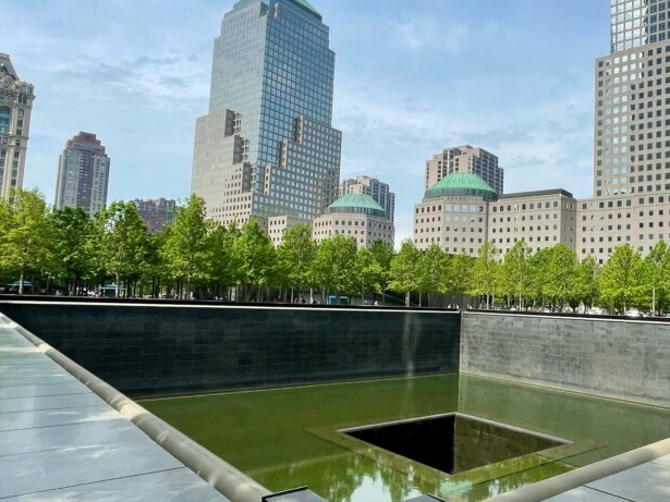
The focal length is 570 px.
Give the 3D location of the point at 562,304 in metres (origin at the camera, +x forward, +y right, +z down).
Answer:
(72.29, 31.01, 7.26)

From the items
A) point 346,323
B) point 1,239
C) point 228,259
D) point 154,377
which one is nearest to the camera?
point 154,377

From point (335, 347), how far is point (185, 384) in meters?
6.82

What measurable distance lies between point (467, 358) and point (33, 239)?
1236 inches

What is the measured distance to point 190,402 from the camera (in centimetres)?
2241

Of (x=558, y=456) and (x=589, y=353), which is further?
(x=589, y=353)

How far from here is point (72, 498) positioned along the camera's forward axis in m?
3.36

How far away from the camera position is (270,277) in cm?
5821

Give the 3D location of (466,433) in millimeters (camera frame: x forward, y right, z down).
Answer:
(20081, 4892, 6709)

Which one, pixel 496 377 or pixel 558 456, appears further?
pixel 496 377

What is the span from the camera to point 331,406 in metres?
22.3

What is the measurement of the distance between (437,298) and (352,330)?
52.5 m

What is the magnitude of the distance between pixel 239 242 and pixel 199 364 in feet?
111

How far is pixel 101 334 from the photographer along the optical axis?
22285 mm

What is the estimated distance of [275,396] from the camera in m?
23.7

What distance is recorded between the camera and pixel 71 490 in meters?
3.48

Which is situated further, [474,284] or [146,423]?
[474,284]

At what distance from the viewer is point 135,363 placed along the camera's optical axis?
22.5 metres

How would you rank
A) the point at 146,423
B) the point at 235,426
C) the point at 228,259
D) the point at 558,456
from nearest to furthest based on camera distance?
1. the point at 146,423
2. the point at 558,456
3. the point at 235,426
4. the point at 228,259

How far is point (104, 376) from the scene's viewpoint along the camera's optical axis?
2207cm

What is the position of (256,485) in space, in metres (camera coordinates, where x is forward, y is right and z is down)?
(3.33, -0.41, 1.33)

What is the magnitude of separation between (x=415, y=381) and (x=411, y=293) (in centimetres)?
4861

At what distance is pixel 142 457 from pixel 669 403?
24.0 m
